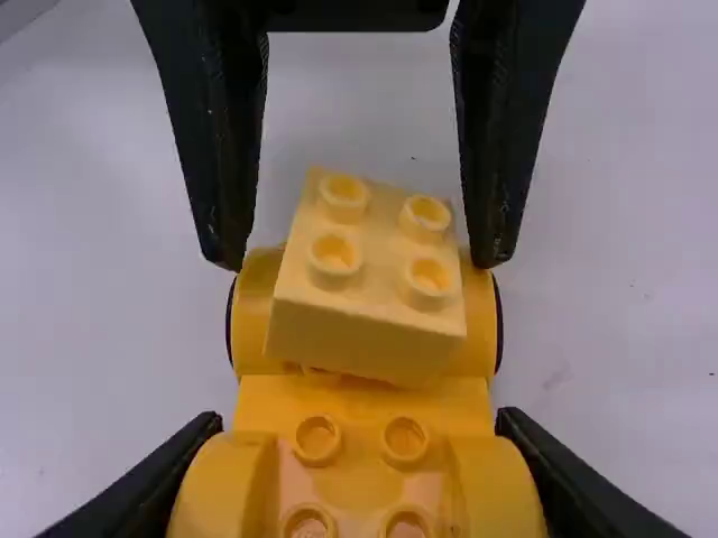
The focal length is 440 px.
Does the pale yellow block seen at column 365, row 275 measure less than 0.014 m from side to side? no
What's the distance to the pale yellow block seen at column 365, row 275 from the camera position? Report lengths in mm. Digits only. 78
